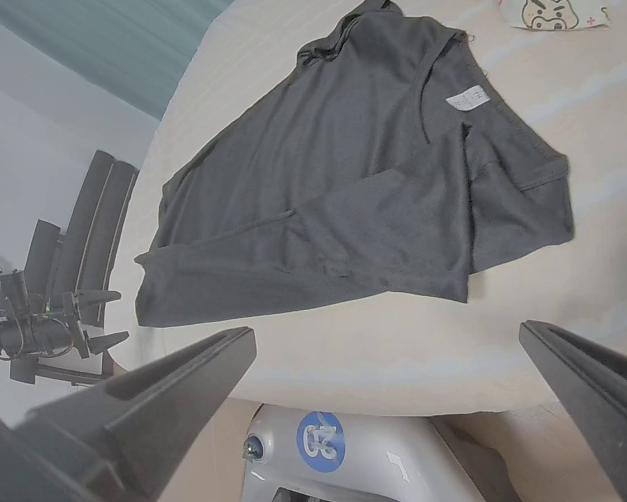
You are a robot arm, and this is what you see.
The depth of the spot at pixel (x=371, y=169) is 24.0 cm.
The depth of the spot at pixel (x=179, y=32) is 152.6 cm.
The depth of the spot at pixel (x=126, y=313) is 60.6 cm.
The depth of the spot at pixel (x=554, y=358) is 6.3 cm.
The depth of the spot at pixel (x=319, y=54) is 33.5 cm.
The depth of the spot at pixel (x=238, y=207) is 36.7 cm.
